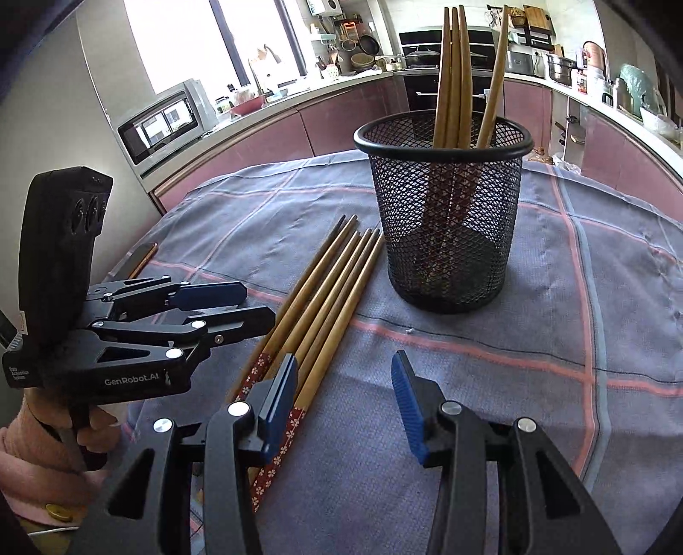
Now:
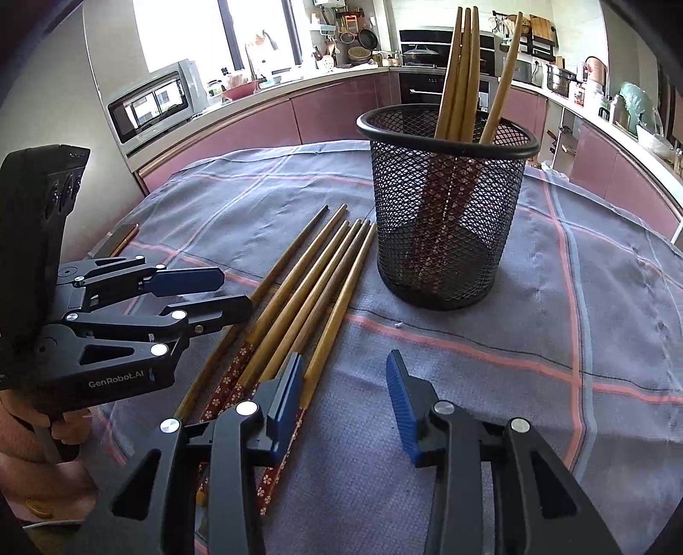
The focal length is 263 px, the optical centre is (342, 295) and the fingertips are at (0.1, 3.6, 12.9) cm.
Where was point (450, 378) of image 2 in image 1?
[461, 380]
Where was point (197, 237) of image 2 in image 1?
[214, 254]
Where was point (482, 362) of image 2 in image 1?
[492, 364]
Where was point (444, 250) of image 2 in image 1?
[450, 255]
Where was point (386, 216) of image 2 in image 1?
[392, 225]
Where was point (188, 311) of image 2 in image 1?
[208, 321]
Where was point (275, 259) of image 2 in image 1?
[290, 273]
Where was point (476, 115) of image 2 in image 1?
[472, 116]
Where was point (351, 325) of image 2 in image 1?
[363, 333]
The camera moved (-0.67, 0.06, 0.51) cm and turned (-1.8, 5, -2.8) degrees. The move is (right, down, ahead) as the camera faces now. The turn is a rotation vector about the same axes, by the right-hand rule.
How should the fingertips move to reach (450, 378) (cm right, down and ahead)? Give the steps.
Match in image 1: (461, 380)
Lens distortion: significant, but it mostly cancels in the depth
Without the rotation = (461, 380) rotated by (1.8, -5, 2.8) degrees = (430, 373)
Shift in x = 430 - 450 = -20 px
Pixels from centre = 430 - 342 = 88 px
Depth = (focal length * move right - pixels from centre * move ahead) / shift = (263 * (-0.67) - 88 * 0.51) / (-20) = (-176.21 - 44.88) / (-20) = -221.09 / (-20) = 11.1 cm
Right of the camera ≈ 5.1 cm
Down from the camera ≈ 3.8 cm
Offset = (right, down, depth) - fingertips = (5.1, 3.8, 11.1) - (0.1, 3.6, 12.9) = (5.0, 0.2, -1.8) cm
Between the fingers? maybe
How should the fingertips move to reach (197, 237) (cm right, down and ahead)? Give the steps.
Match in image 1: (214, 254)
Lens distortion: too large to triangulate
Depth ≈ 23.3 cm
Right of the camera ≈ -14.8 cm
Down from the camera ≈ -5.9 cm
Offset = (right, down, depth) - fingertips = (-14.8, -5.9, 23.3) - (0.1, 3.6, 12.9) = (-14.9, -9.5, 10.4) cm
Between the fingers? no
